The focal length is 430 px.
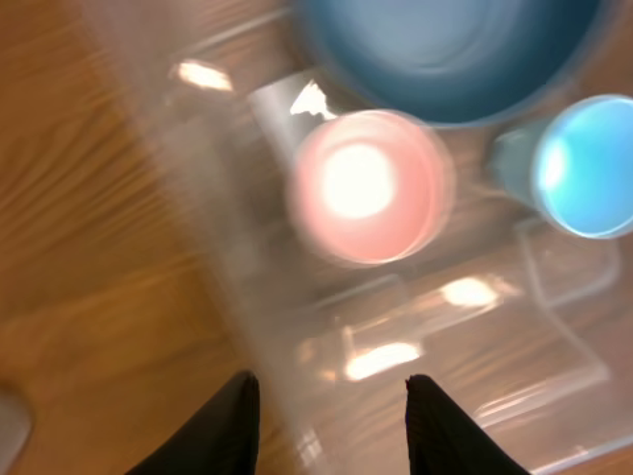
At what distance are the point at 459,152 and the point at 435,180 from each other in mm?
121

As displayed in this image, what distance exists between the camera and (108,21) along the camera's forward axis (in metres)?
0.30

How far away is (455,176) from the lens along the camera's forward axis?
321 mm

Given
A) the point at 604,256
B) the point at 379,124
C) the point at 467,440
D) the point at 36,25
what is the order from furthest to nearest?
the point at 604,256
the point at 36,25
the point at 379,124
the point at 467,440

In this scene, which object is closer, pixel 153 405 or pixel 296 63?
pixel 296 63

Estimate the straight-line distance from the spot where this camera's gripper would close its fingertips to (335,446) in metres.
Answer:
0.32

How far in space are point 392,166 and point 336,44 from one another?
0.291ft

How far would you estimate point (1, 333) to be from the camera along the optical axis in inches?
13.78

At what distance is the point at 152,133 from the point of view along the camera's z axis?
316 millimetres

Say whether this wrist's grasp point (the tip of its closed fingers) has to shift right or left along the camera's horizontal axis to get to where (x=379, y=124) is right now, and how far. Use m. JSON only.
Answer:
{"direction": "right", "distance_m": 0.027}

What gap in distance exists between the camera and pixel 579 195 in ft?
0.92

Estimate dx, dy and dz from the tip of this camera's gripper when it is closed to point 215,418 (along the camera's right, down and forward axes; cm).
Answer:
(-2.0, -0.4, -2.4)

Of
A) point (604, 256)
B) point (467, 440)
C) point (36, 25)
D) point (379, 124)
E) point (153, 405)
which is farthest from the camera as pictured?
point (153, 405)

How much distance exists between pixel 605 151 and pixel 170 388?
36.9cm

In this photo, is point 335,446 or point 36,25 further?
point 335,446

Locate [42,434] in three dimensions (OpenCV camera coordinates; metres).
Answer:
(-0.232, 0.167, 0.371)

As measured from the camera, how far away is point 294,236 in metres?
0.33

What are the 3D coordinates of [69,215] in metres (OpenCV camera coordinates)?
(-0.185, -0.016, 0.329)

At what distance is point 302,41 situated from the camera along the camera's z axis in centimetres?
30.1

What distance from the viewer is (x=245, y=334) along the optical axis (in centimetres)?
35.1

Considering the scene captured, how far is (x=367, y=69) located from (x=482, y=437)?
0.24 meters

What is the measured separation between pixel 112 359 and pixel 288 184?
204mm

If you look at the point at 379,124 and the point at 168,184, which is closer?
the point at 379,124

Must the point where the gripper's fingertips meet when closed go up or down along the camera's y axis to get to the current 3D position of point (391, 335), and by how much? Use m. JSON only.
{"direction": "down", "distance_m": 0.047}

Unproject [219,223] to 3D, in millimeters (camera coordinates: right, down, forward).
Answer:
(-73, -11, 330)

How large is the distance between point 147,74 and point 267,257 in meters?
0.16

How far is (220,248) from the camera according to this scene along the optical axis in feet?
1.10
